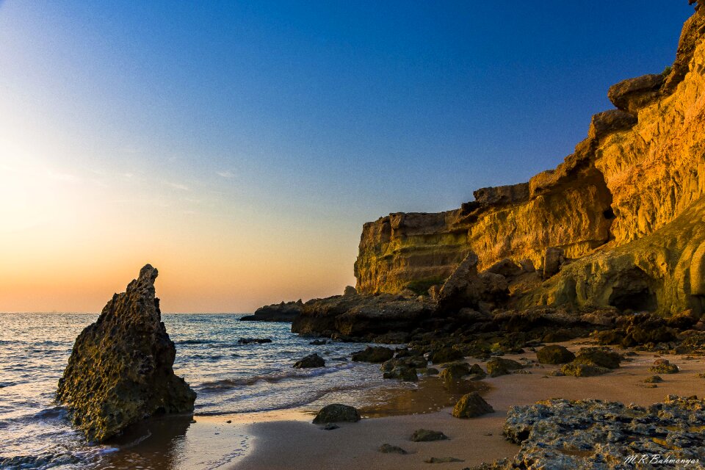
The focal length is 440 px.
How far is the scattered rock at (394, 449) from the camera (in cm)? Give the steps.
Edge pixels: (378, 450), (407, 452)
Real size ≈ 32.9 cm
Apparent size = √((407 - 378)² + (452 - 450)²) = 29 px
Distance from the camera = focal length × real size / apparent size = 440 × 32.9 / 29 = 499.2 cm
